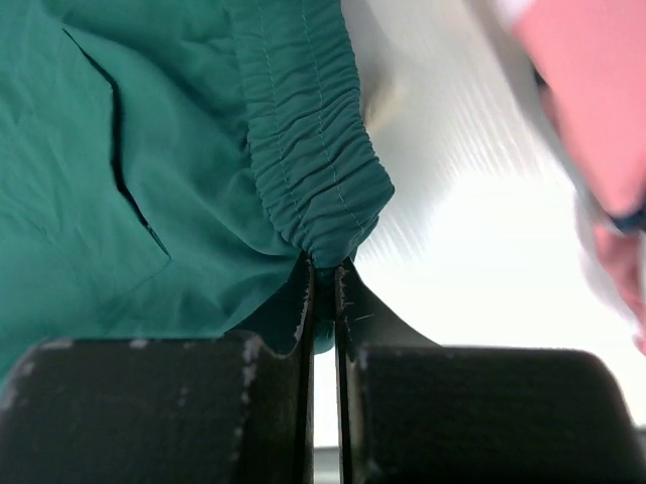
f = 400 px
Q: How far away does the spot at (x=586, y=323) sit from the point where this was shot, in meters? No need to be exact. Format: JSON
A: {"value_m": 0.21}
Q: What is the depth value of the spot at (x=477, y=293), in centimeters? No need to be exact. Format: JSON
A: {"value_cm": 22}
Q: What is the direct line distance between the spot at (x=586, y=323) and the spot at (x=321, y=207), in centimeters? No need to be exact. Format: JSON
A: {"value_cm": 17}
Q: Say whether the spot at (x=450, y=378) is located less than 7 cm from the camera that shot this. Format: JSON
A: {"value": true}
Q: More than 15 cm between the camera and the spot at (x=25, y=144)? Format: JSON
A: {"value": true}
